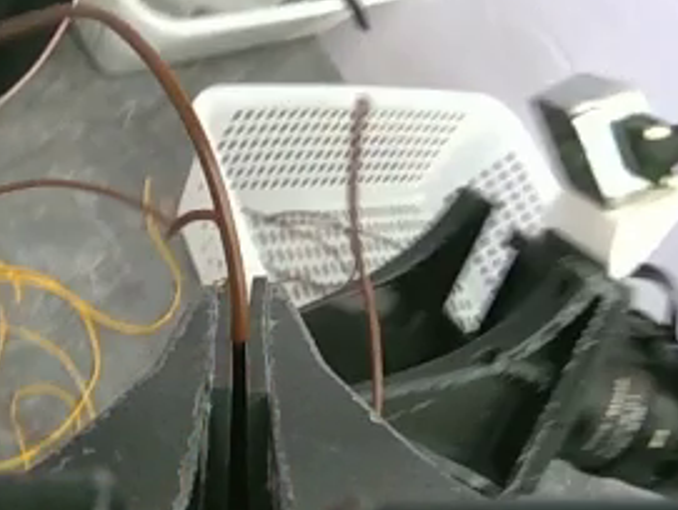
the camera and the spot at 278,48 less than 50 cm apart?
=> nope
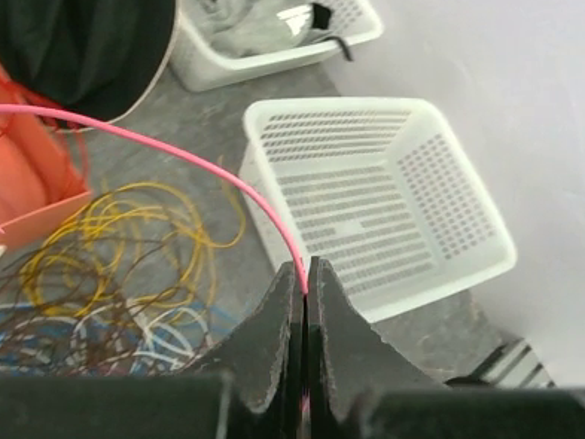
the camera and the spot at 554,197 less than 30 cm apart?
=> nope
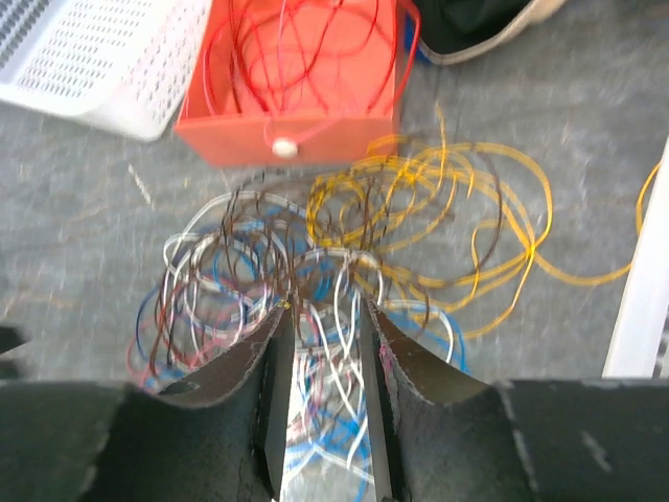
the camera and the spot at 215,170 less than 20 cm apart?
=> nope
